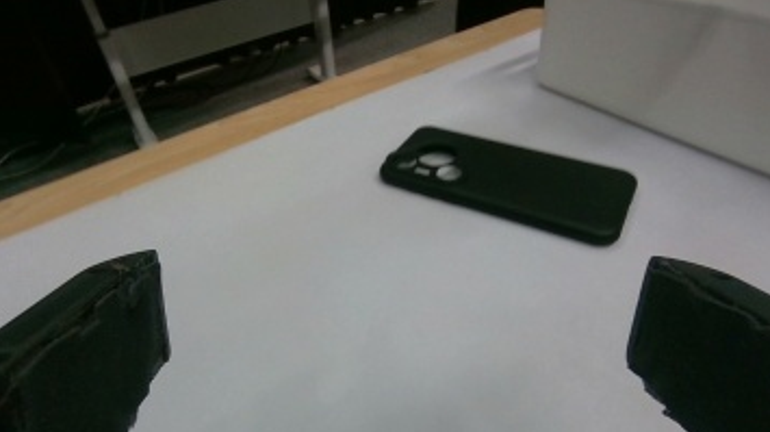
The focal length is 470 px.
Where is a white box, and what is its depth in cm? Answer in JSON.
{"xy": [686, 68], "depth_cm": 32.3}
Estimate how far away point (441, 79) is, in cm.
46.5
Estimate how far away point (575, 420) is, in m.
0.209
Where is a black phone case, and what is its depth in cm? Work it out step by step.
Position in the image: (510, 183)
Edges: (400, 147), (625, 212)
Span in the image = √((625 − 400)² + (212 − 147)²) = 234 px
True span ≈ 15.9 cm
Depth = focal length × true span / span in the image = 470 × 15.9 / 234 = 31.9 cm
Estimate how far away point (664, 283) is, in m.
0.081
